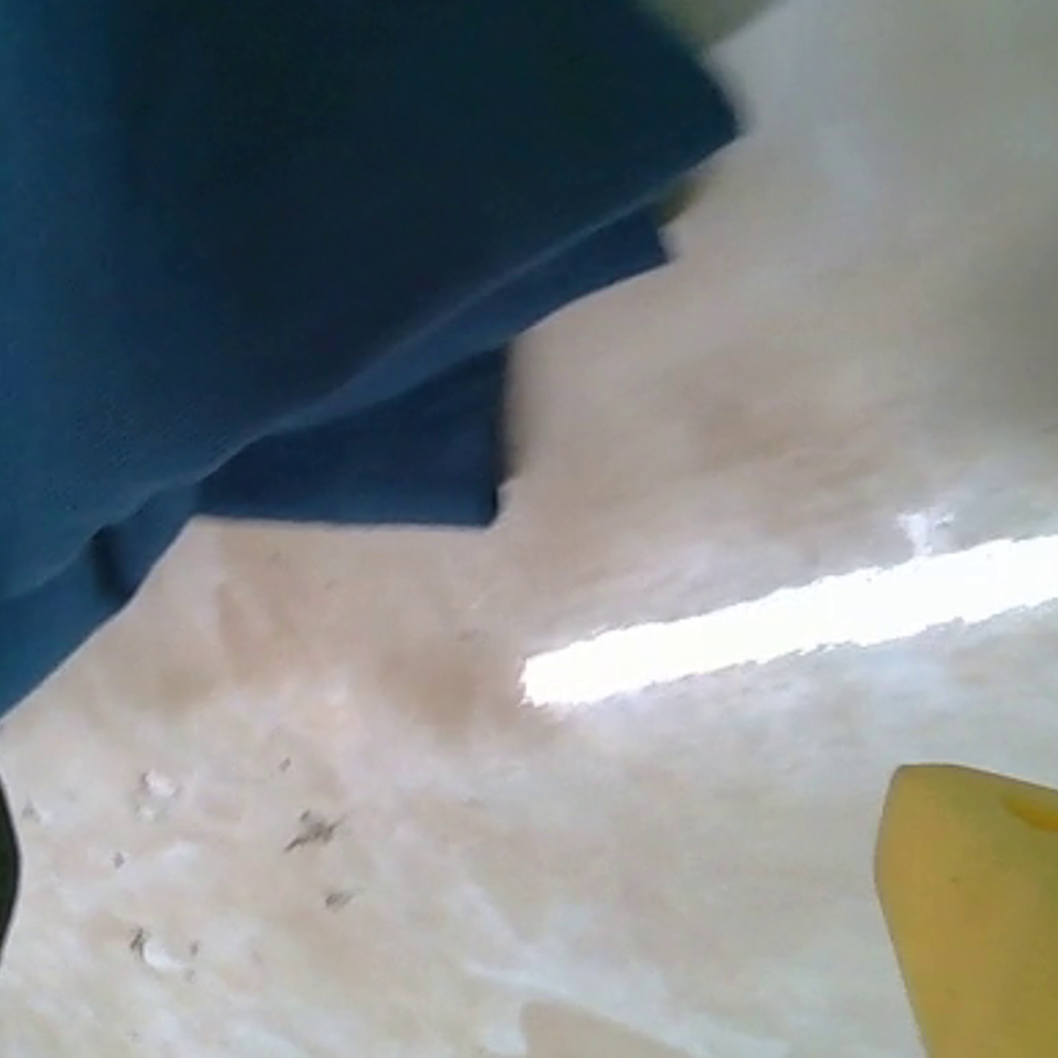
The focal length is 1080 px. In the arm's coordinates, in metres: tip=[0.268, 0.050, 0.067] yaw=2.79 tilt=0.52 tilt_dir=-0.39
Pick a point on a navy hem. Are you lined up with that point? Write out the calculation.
Navy hem: pixel (113, 154)
Spot straight below the gripper: (666, 517)
Error right in the picture ~ -0.053 m
Error up in the picture ~ 0.048 m
Picture right, in the arm's axes = (cos(yaw), sin(yaw)) = (cos(2.79), sin(2.79)) = (-0.939, 0.344)
Picture up, in the arm's axes = (-sin(yaw), cos(yaw)) = (-0.344, -0.939)
Move = error right * picture right + error up * picture up = -0.053 * (-0.939, 0.344) + 0.048 * (-0.344, -0.939) = (0.033, -0.063) m
Goal = tip + move = (0.268, 0.050) + (0.033, -0.063) = (0.301, -0.013) m
Distance to move = sqrt(0.033**2 + (-0.063)**2) = 0.071 m
Lined up (within 0.02 m)? 0.071 >= 0.02, so no
